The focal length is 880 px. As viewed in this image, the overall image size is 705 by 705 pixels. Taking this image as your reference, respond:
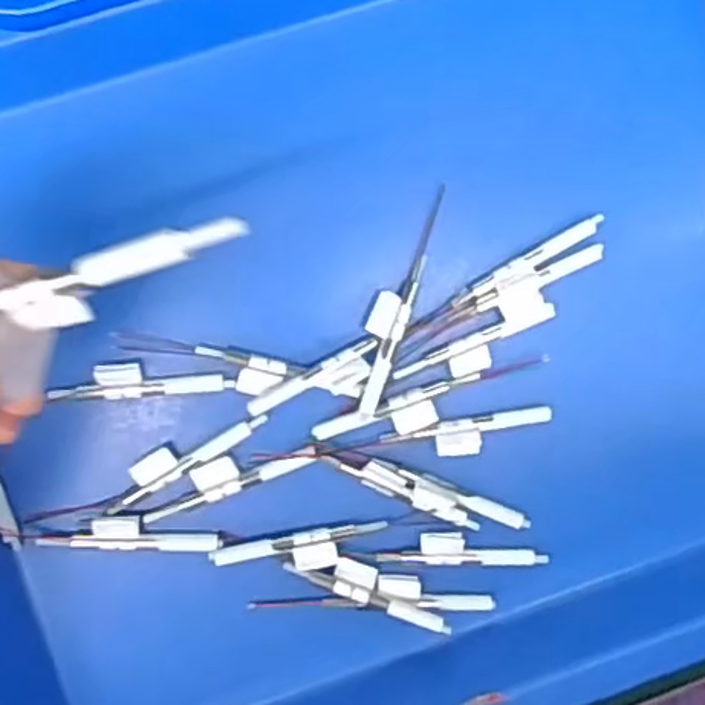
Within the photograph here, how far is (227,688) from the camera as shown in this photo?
307mm

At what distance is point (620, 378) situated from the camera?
1.020 feet

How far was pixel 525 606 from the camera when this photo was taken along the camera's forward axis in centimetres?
31.3

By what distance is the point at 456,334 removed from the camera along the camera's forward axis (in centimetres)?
30.2

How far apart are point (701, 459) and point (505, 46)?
163mm

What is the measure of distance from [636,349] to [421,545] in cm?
10.2

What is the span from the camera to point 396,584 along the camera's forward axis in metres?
0.31

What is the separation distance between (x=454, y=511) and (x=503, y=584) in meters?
0.03

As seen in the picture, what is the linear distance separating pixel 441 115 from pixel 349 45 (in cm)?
3.9

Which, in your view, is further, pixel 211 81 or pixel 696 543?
pixel 696 543

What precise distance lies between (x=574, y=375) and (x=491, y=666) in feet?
0.35

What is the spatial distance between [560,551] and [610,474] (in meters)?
0.03

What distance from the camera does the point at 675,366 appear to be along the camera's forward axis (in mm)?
316

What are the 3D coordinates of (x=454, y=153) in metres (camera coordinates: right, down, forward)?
(0.036, -0.069, 0.302)

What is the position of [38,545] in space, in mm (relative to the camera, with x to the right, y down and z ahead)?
(-103, 64, 297)

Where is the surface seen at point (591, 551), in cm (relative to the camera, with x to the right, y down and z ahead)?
(8.5, 7.0, 31.5)

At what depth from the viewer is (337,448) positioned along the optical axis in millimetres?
301

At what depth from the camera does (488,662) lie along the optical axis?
1.052ft

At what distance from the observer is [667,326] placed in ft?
1.03
